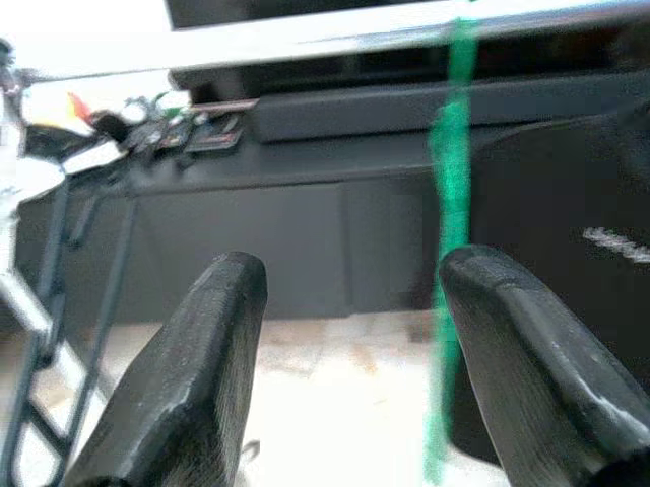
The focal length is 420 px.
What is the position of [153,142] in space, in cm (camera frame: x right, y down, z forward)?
(-35.4, -20.6, 83.5)

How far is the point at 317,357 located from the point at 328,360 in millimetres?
33

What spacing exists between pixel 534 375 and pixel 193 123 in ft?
3.04

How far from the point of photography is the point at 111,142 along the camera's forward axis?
33.54 inches

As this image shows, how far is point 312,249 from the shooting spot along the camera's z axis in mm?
814

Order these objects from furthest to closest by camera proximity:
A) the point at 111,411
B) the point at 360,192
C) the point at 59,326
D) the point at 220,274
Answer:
the point at 360,192, the point at 59,326, the point at 220,274, the point at 111,411

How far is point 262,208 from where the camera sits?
768mm

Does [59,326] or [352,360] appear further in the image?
[352,360]

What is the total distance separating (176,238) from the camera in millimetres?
812

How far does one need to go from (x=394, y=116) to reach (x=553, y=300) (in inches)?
31.72

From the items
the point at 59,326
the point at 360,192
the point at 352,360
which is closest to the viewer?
the point at 59,326

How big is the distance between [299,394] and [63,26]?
103.7 cm

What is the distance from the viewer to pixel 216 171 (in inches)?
29.87

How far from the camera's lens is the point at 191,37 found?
0.846 ft

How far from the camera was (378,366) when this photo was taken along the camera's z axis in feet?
3.52

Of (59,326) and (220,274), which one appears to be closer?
(220,274)

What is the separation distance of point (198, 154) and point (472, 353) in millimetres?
805

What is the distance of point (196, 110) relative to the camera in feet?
3.11

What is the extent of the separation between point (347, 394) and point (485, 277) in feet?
3.26

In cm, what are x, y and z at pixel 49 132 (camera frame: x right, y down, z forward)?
(-53.6, -21.5, 78.8)

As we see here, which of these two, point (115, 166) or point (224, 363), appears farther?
point (115, 166)

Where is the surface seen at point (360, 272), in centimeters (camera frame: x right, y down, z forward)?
(6.5, 5.8, 84.5)

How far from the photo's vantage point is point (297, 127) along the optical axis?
2.756ft
